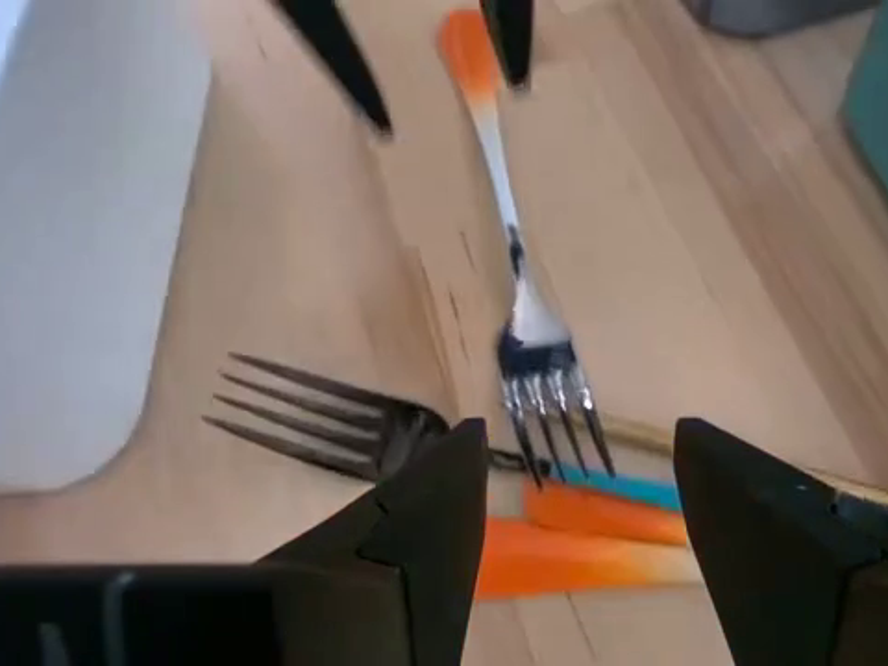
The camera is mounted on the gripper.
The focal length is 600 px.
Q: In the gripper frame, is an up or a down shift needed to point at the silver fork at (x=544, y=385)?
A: Down
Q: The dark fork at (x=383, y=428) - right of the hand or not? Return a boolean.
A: False
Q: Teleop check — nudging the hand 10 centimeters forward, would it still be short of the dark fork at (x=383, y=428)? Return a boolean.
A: False
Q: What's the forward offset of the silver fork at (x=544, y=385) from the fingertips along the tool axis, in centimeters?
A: 7.2 centimeters
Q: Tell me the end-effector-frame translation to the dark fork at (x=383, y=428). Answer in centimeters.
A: Left 5.6 centimeters, down 3.2 centimeters, forward 6.2 centimeters
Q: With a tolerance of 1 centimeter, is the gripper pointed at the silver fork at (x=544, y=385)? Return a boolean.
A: False
